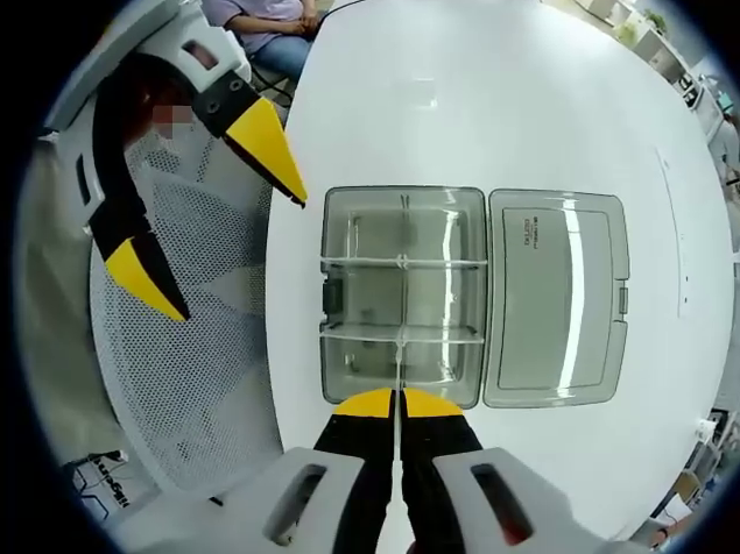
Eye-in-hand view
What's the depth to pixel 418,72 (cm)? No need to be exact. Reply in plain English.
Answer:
I'd estimate 21 cm.
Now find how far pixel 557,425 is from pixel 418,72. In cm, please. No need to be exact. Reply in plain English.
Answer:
I get 44 cm.
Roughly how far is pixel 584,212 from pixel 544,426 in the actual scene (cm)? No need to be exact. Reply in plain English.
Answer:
Around 22 cm, point to point.
